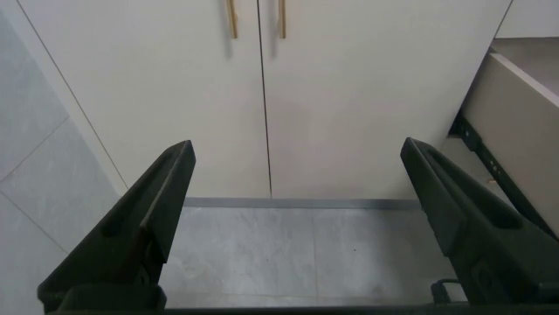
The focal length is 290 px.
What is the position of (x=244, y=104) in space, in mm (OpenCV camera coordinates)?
(-76, -122, 604)

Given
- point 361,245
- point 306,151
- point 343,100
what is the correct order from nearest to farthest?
point 343,100, point 306,151, point 361,245

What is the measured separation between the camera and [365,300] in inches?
28.23

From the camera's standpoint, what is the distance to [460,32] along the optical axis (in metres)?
0.490

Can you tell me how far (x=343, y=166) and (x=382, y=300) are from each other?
0.351 meters

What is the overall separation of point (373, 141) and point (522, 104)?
0.278 m

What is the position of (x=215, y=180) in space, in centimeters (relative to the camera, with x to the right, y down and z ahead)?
(-17.5, 5.0, 77.4)

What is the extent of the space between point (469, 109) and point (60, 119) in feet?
2.852

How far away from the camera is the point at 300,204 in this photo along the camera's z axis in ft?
3.018

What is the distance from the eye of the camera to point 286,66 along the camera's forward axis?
54.4 cm

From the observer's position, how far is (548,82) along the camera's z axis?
2.169 ft

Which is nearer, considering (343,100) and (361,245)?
(343,100)

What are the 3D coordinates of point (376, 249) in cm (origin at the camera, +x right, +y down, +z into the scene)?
(27.7, 25.2, 81.8)

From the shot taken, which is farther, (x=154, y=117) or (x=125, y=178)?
(x=125, y=178)

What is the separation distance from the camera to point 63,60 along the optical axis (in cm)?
53.7

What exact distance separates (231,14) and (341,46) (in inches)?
7.92

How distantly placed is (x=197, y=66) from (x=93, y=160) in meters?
0.390

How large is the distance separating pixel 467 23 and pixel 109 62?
65.1cm

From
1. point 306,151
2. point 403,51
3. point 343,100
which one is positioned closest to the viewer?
point 403,51

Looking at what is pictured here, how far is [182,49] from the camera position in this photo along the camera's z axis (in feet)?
1.713

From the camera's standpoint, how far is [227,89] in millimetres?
581

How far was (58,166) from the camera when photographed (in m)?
0.599
